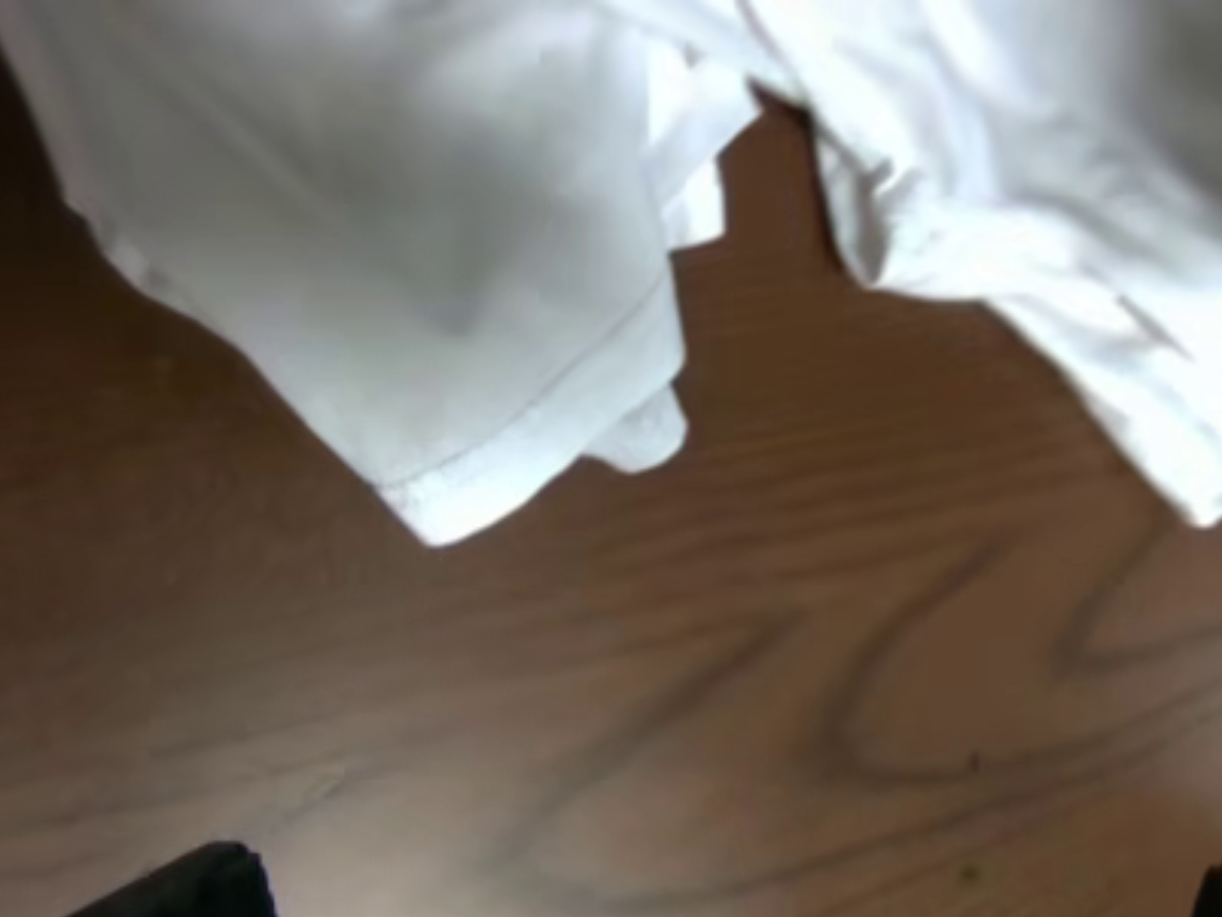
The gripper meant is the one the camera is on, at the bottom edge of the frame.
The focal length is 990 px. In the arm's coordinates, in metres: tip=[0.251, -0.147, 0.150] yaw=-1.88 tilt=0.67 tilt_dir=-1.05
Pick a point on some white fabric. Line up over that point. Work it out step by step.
White fabric: pixel (400, 181)
Where the gripper would land: (423, 699)
Offset right in the image ≈ -0.012 m
Offset up in the image ≈ 0.112 m
Image right, in the arm's axes = (cos(yaw), sin(yaw)) = (cos(-1.88), sin(-1.88)) = (-0.304, -0.953)
Image up, in the arm's axes = (-sin(yaw), cos(yaw)) = (0.953, -0.304)
Move = offset right × image right + offset up × image up = -0.012 × (-0.304, -0.953) + 0.112 × (0.953, -0.304) = (0.110, -0.023) m
Goal = tip + move = (0.251, -0.147) + (0.110, -0.023) = (0.361, -0.170) m
Distance to move = √(0.110² + (-0.023)²) = 0.112 m
Lined up before the move (within 0.02 m)? 0.112 ≥ 0.02, so no
